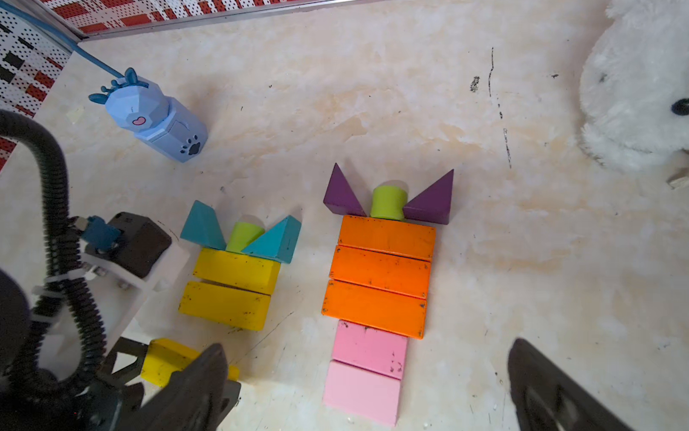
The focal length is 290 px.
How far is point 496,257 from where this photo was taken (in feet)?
0.805

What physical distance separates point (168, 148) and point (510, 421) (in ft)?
1.407

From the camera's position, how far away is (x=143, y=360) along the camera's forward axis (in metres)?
0.272

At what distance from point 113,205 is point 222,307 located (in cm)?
23.9

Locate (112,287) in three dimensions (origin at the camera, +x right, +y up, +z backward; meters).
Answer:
(-0.144, -0.041, -0.191)

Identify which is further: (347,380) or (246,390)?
(246,390)

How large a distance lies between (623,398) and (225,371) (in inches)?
10.33

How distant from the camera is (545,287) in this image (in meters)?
0.228

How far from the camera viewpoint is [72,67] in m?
0.555

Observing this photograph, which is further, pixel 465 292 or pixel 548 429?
pixel 465 292

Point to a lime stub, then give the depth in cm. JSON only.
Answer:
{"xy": [244, 235], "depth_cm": 30.8}

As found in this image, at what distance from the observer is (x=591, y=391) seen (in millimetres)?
201

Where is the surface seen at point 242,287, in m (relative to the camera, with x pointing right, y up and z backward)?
(-0.098, -0.064, -0.290)

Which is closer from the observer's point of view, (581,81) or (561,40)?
(581,81)

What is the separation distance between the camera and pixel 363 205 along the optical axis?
296mm

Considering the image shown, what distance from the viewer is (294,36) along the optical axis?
41.5 cm

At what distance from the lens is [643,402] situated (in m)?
0.191

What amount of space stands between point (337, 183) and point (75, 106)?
524mm
